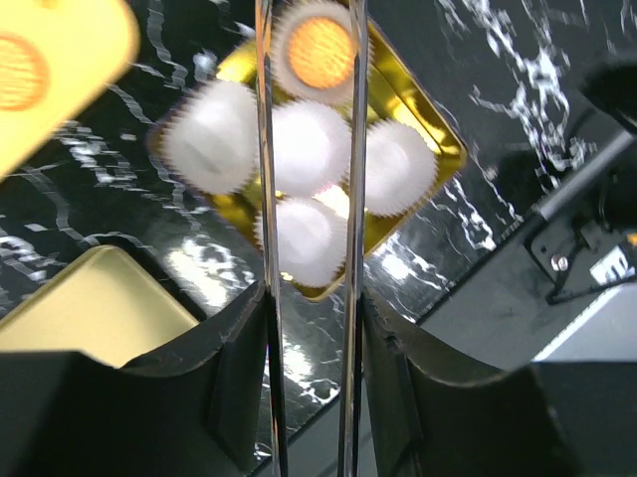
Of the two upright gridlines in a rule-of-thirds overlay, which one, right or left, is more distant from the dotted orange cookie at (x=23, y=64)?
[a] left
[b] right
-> [b] right
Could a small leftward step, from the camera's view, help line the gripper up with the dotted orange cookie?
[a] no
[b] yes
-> [b] yes
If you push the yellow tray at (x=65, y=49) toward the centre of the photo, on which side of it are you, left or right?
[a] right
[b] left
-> [b] left
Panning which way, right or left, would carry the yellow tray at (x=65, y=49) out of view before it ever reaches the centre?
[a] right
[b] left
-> [a] right
